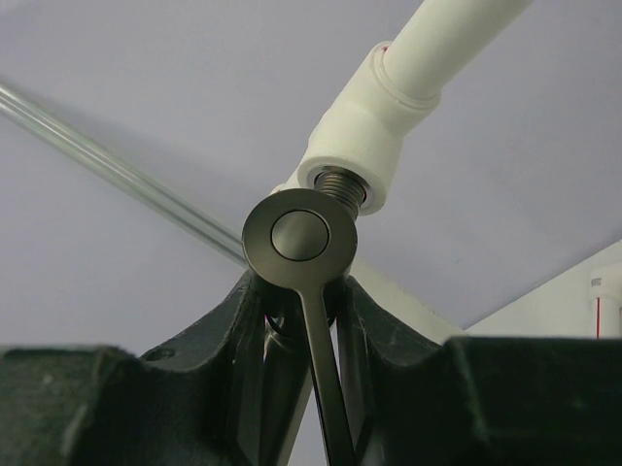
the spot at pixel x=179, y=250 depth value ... 0.58 metres
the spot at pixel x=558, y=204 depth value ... 0.48 metres
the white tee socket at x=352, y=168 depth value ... 0.15 metres
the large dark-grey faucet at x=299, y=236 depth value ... 0.11 metres
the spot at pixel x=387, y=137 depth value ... 0.16 metres
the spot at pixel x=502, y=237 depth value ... 0.52 metres
